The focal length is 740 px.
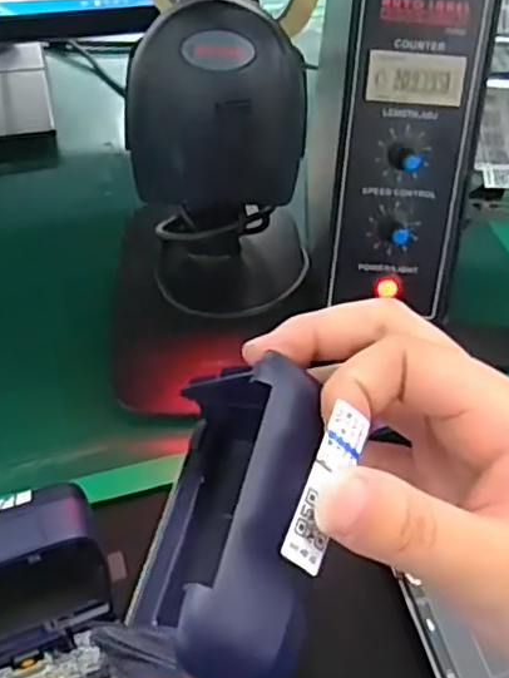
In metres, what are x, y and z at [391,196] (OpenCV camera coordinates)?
(0.073, -0.076, 0.384)

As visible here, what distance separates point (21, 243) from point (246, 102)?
35.2 centimetres

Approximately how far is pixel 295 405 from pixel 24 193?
1.431 ft

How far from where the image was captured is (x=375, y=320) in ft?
0.68

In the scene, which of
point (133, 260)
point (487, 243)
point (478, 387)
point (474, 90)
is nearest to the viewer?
point (478, 387)

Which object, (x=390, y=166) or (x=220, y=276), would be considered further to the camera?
(x=220, y=276)

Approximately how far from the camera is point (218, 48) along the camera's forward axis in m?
0.26

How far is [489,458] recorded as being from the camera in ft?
0.59

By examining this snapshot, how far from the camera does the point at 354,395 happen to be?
0.18 m

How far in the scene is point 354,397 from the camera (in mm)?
185

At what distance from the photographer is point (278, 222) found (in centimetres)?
50.6

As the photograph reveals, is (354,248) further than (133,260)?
No

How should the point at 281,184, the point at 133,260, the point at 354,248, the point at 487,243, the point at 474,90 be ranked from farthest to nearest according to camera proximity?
the point at 487,243 > the point at 133,260 > the point at 354,248 > the point at 474,90 > the point at 281,184

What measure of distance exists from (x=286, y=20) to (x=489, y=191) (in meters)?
0.14

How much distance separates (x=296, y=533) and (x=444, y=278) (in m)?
0.27

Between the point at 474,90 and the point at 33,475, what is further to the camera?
the point at 33,475

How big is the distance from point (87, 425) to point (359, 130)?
0.748 ft

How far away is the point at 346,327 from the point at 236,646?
86mm

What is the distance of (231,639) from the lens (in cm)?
16.5

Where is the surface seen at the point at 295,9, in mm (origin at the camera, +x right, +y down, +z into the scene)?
(21, -169, 367)

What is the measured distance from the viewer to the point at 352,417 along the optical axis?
17.9 cm

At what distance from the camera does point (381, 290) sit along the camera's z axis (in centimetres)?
40.3

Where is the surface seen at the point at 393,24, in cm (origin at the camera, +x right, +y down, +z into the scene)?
(6.7, -15.2, 34.4)
